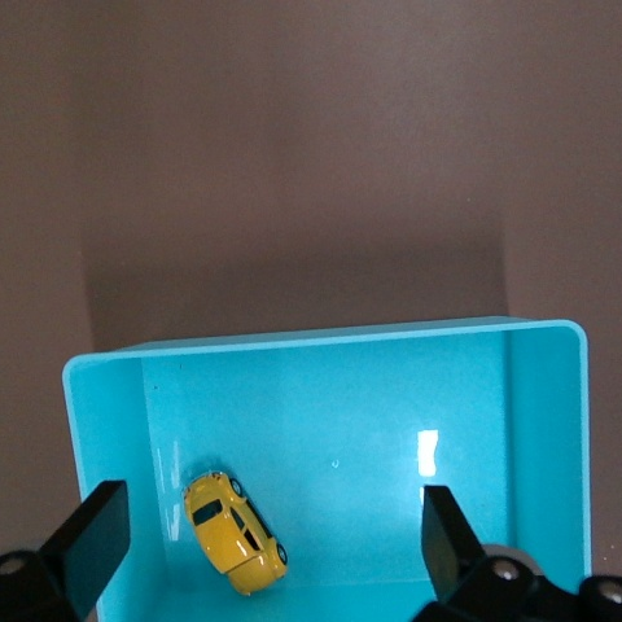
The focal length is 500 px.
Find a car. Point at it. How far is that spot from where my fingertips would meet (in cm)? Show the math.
Where the fingertips would meet: at (279, 495), depth ≈ 16.4 cm
Car: at (236, 531), depth ≈ 38.1 cm
Ahead = object depth − fingertip depth = 38.1 − 16.4 = 21.7 cm
Right of the fingertips ≈ -4.7 cm
Down from the fingertips ≈ 10.7 cm
Distance = √(ahead² + right² + down²) = √(21.7² + (-4.7)² + 10.7²) = 24.6 cm
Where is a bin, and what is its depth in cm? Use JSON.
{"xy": [452, 389], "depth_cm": 40.3}
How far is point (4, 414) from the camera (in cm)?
41.9
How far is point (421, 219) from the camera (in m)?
0.388
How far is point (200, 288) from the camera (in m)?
0.400
